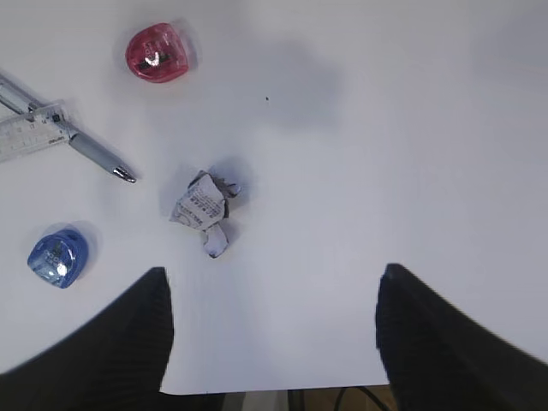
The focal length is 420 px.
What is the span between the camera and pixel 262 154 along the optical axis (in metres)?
0.323

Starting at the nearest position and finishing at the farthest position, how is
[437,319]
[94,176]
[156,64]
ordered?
[437,319] < [156,64] < [94,176]

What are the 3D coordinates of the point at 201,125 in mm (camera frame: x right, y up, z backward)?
(-57, 49, -323)

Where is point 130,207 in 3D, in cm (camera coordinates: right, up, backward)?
(-11.5, -1.5, -33.3)

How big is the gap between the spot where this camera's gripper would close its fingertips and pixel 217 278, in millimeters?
224

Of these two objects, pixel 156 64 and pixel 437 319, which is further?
pixel 156 64

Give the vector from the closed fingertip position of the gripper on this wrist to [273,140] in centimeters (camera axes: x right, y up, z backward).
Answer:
(0.0, 6.2, -20.0)

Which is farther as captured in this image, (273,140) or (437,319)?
(273,140)

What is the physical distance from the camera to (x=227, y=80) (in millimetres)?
319

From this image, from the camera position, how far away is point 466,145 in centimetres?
31.4

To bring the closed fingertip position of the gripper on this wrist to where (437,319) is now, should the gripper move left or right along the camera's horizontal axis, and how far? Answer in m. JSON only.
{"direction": "right", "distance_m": 0.034}

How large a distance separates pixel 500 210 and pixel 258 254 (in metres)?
0.187

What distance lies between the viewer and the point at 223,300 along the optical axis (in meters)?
0.337

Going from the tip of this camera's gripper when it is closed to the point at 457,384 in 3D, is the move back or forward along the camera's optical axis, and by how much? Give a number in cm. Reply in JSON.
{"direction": "back", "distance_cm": 4.8}

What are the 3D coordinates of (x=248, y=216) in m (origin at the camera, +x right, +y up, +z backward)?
(-0.021, -0.021, -0.329)

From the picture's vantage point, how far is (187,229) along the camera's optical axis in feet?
1.091

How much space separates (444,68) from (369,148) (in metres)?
0.078

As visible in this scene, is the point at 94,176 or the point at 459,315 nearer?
the point at 459,315

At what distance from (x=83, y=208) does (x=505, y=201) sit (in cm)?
32.5

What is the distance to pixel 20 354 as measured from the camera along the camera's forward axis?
0.350 metres

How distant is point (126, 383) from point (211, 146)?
0.249 meters

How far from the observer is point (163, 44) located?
301mm

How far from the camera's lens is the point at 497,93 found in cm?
30.9

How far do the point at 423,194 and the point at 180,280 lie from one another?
20.1 centimetres

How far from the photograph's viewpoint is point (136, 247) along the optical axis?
33.6 centimetres

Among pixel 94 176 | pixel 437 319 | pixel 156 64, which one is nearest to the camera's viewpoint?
pixel 437 319

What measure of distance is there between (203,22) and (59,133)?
136 millimetres
